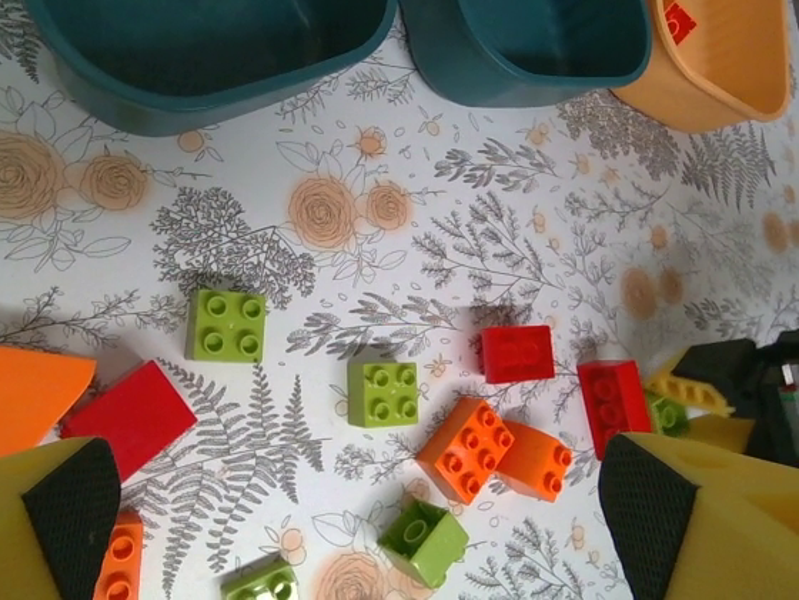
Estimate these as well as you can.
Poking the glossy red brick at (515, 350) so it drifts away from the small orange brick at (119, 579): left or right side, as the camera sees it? Left.
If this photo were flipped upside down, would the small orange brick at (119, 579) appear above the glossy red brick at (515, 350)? Yes.
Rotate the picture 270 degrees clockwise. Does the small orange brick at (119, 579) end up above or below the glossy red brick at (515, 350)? Below.
